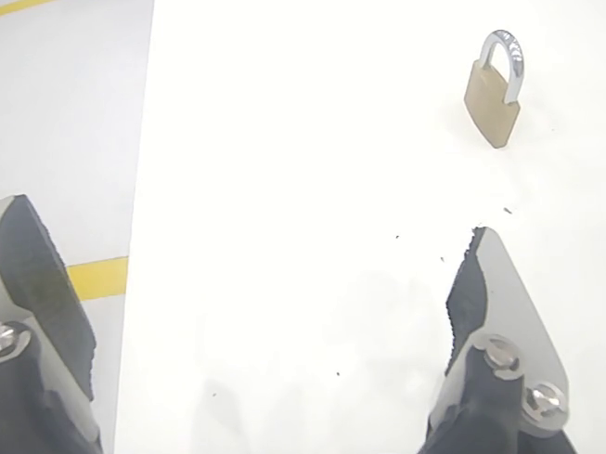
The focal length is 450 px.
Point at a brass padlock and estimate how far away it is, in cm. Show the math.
Pixel: (494, 101)
Edge pixels: (483, 137), (509, 32)
Span in pixels = sqrt((509 - 483)**2 + (137 - 32)**2) = 108 px
Real span ~ 6.4 cm
Distance = focal length * real span / span in pixels = 450 * 6.4 / 108 = 26.7 cm
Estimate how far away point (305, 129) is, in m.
0.309
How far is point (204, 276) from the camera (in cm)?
26.5
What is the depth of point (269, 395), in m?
0.223
